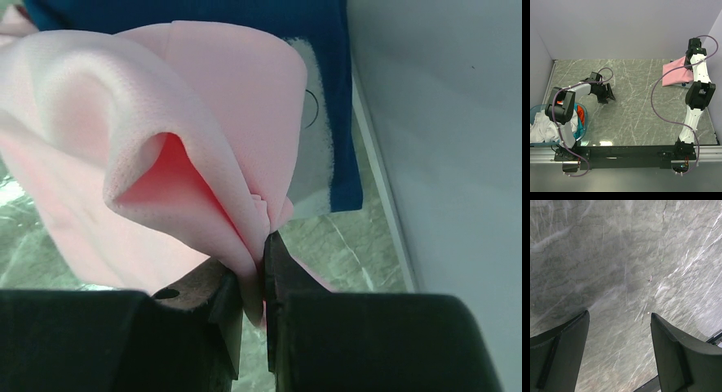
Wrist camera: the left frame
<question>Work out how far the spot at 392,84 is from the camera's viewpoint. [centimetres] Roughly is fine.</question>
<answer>27 centimetres</answer>
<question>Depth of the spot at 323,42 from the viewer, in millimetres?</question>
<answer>244 millimetres</answer>
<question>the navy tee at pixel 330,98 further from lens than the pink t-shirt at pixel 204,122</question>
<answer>Yes</answer>
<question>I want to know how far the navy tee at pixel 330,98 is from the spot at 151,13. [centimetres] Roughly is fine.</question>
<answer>14 centimetres</answer>
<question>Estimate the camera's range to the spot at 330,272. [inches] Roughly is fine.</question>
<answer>13 inches</answer>
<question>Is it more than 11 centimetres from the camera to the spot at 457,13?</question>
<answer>Yes</answer>
